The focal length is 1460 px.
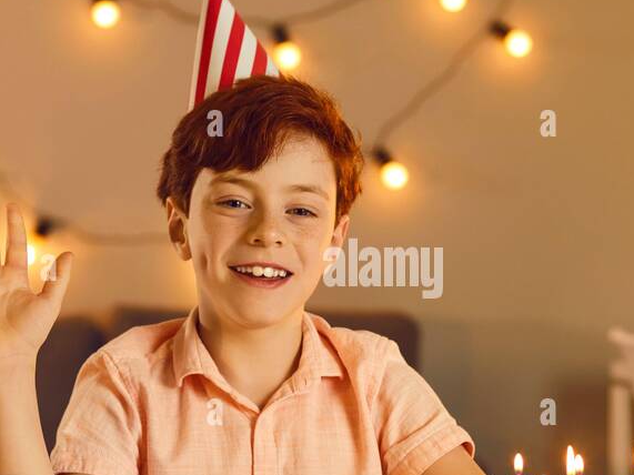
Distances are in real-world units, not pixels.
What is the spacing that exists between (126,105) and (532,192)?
1.07 m

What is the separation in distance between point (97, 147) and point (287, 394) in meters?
2.23

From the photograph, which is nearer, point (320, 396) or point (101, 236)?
point (320, 396)

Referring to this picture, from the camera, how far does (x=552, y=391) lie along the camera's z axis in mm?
3805

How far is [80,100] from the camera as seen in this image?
3.75m

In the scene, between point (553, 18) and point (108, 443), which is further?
point (553, 18)

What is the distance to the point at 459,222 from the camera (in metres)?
3.79

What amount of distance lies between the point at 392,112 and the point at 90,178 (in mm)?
788

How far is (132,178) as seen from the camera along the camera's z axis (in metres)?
3.76

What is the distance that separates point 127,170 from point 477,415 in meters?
1.10

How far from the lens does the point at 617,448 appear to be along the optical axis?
11.7 ft

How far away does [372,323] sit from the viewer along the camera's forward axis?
3583 mm

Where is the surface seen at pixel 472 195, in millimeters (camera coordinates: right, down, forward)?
(403, -108, 3795)

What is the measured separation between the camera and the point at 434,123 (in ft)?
12.4

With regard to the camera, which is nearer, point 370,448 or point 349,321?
point 370,448

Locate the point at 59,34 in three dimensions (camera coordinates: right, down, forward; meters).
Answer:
(-0.65, -0.51, 3.75)

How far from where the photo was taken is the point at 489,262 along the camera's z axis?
380 centimetres

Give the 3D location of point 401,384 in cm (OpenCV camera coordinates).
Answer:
(10, 17, 166)

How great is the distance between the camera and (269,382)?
5.39ft

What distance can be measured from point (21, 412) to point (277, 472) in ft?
1.32

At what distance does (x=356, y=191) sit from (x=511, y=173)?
7.08ft
